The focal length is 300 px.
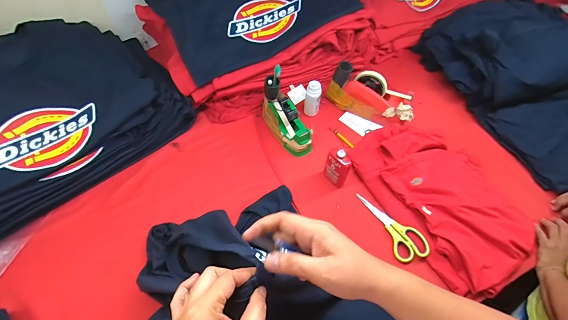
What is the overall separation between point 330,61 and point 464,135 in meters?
0.412

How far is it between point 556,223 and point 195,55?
3.007ft

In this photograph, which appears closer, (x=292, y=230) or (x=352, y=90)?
(x=292, y=230)

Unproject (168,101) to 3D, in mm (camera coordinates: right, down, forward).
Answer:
(-279, -142, 723)

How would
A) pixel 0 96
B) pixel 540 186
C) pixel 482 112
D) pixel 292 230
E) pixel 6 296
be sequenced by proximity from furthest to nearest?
pixel 482 112 > pixel 540 186 > pixel 0 96 > pixel 6 296 > pixel 292 230

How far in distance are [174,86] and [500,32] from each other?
92.0 cm

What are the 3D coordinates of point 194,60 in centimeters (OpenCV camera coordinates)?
(-22.3, -24.5, 73.9)

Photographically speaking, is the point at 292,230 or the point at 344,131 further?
the point at 344,131

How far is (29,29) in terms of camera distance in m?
0.715

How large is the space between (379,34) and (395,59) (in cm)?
10.9

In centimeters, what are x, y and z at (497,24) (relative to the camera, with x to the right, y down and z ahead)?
(62.5, -39.5, 87.4)

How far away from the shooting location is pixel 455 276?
1.969 feet

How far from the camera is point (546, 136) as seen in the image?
77.5 cm

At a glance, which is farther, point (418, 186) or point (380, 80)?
point (380, 80)

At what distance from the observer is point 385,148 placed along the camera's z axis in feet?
2.413

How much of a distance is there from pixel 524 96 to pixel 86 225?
3.778 ft

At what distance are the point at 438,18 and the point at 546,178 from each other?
0.551m

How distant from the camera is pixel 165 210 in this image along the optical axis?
67.3 centimetres

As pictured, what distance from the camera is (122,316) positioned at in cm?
56.0

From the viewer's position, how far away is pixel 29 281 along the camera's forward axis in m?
0.584

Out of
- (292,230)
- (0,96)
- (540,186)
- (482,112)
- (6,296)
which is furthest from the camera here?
(482,112)

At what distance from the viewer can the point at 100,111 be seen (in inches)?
27.56

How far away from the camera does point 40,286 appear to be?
0.581 meters
